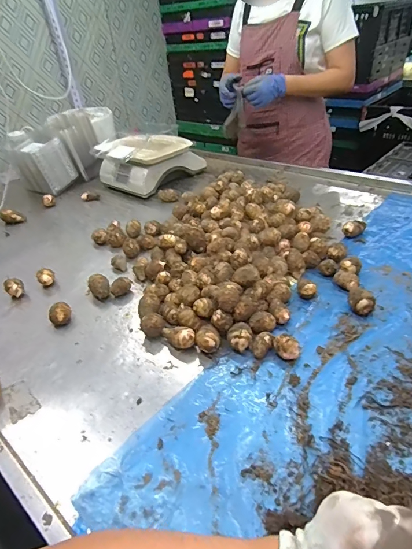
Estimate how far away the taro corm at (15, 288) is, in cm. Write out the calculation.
Edges: (4, 288), (24, 288)
Real size ≈ 4.3 cm
Apparent size = 24 − 4 = 20 px
Focal length ≈ 360 px
Depth = focal length × real size / apparent size = 360 × 4.3 / 20 = 77.4 cm
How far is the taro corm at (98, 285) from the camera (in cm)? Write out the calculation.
Edges: (99, 273), (99, 300)
Real size ≈ 5.5 cm
Apparent size = 300 − 273 = 27 px
Depth = focal length × real size / apparent size = 360 × 5.5 / 27 = 73.3 cm
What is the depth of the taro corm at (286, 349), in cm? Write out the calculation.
Edges: (286, 334), (286, 361)
Real size ≈ 4.1 cm
Apparent size = 361 − 334 = 27 px
Depth = focal length × real size / apparent size = 360 × 4.1 / 27 = 54.7 cm
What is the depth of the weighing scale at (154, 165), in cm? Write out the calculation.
Edges: (102, 183), (204, 158)
Real size ≈ 35.6 cm
Apparent size = √((204 − 102)² + (183 − 158)²) = 105 px
Depth = focal length × real size / apparent size = 360 × 35.6 / 105 = 122.1 cm
